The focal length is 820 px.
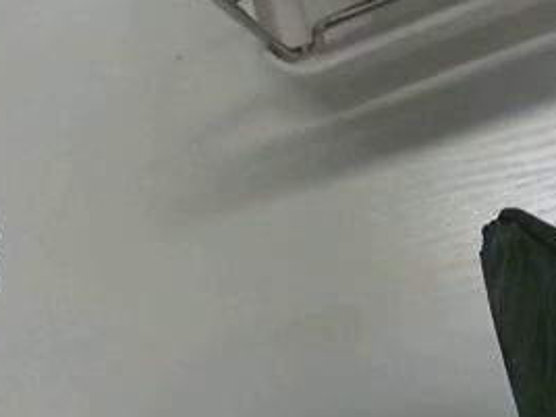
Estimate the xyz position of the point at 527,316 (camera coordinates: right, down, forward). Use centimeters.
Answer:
(3.8, 1.6, 12.9)

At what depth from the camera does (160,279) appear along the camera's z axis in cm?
33.3

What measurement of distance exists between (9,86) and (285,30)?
0.14m

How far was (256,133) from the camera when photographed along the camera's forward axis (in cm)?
32.4

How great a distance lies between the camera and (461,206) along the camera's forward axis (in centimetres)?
29.5

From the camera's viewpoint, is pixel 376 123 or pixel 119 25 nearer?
pixel 376 123

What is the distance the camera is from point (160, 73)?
1.121 ft

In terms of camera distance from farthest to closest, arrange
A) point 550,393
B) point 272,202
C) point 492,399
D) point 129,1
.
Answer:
point 129,1, point 272,202, point 492,399, point 550,393

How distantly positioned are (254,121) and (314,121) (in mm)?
25

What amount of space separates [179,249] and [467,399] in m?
0.12

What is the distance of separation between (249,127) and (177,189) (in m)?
0.04

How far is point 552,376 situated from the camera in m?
0.12

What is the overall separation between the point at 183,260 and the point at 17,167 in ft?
0.31

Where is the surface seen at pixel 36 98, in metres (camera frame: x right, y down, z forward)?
(-0.109, -0.050, 0.363)

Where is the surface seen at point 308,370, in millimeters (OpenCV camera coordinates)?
(11, 58, 309)

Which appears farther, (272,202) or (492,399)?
(272,202)

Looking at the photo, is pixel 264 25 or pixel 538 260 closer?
pixel 538 260

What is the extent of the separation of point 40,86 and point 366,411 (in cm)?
19.7

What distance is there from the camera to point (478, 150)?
0.29m

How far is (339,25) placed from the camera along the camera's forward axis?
12.39 inches

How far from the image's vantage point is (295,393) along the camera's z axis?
1.016ft

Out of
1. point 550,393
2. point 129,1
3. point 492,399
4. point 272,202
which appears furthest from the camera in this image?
point 129,1

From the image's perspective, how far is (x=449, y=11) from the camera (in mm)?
300
